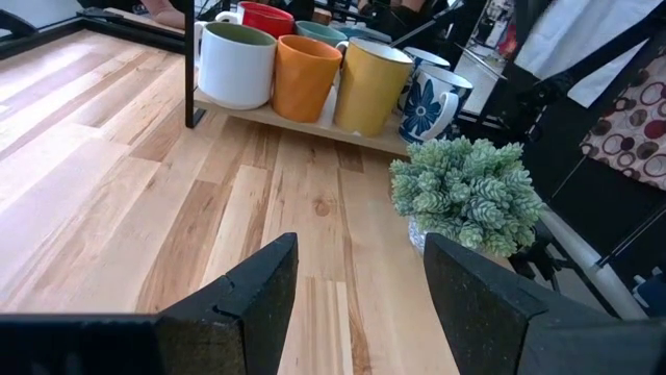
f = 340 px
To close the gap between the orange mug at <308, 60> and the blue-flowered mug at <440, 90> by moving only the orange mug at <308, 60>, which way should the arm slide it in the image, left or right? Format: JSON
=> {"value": "right"}
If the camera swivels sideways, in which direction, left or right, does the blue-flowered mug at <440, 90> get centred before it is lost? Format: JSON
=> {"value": "right"}
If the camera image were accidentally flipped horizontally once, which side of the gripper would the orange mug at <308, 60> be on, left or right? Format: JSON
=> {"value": "right"}
